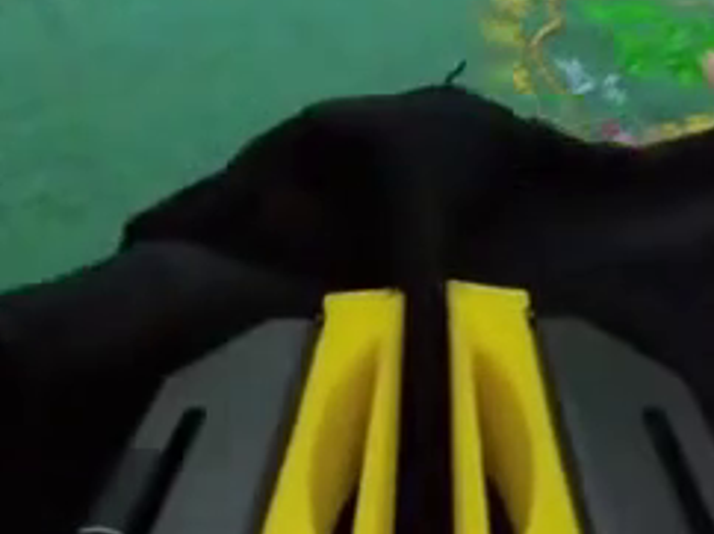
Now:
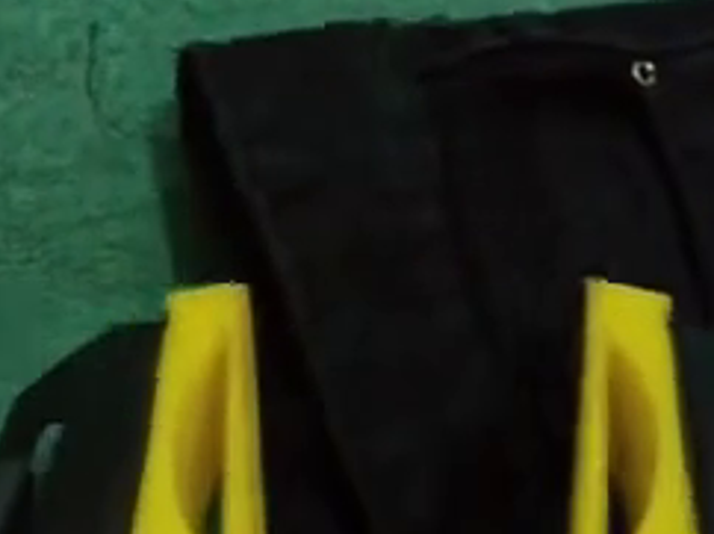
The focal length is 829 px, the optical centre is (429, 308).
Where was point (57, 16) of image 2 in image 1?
out of view
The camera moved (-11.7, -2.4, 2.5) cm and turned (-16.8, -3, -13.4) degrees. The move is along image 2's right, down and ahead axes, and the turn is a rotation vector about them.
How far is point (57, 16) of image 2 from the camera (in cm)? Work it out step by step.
Same point in image 1: out of view, so can't triangulate
Depth by eye ≈ 18.5 cm
